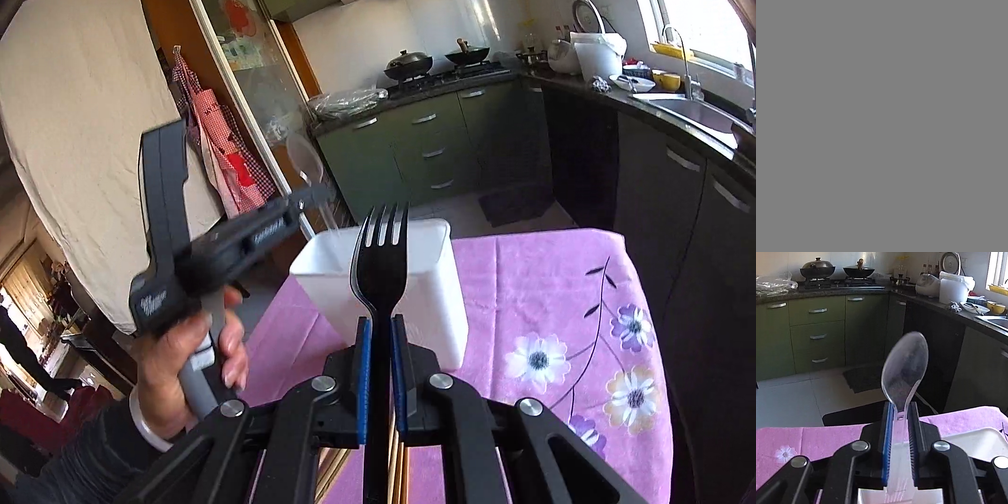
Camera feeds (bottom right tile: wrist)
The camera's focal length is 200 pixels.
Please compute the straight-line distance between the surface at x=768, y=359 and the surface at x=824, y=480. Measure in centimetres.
Best guess: 168 cm.
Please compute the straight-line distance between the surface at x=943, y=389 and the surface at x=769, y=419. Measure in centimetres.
Best guess: 127 cm.
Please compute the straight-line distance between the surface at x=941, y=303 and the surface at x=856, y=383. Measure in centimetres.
Best guess: 98 cm.
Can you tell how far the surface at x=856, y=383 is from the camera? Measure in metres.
Its depth is about 1.72 m.
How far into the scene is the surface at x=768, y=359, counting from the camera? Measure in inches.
It's roughly 57 in from the lens.
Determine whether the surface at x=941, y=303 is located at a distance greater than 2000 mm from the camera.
No.
